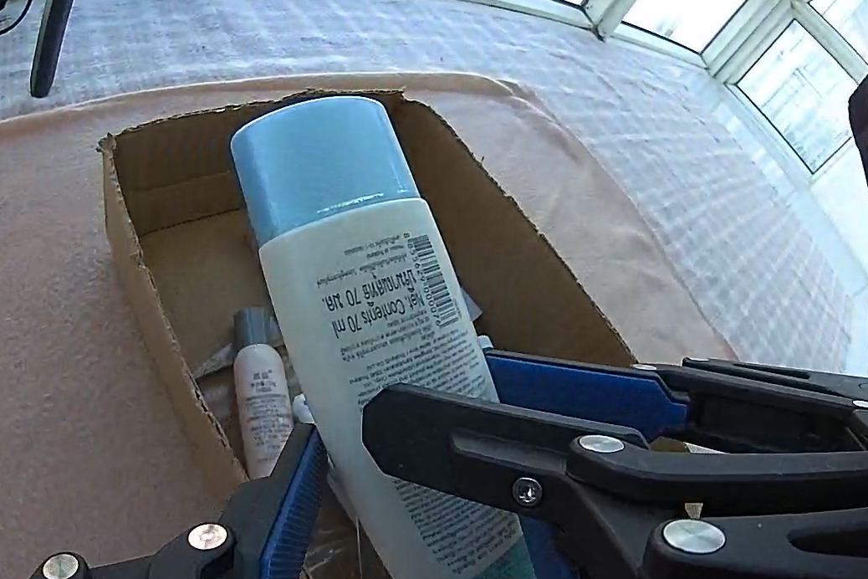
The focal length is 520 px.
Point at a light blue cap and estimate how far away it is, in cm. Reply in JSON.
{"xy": [311, 161], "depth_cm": 11.0}
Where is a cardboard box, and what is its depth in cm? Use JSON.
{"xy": [186, 255], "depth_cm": 22.2}
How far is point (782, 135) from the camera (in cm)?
119.8
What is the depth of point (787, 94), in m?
1.143
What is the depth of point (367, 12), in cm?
45.5
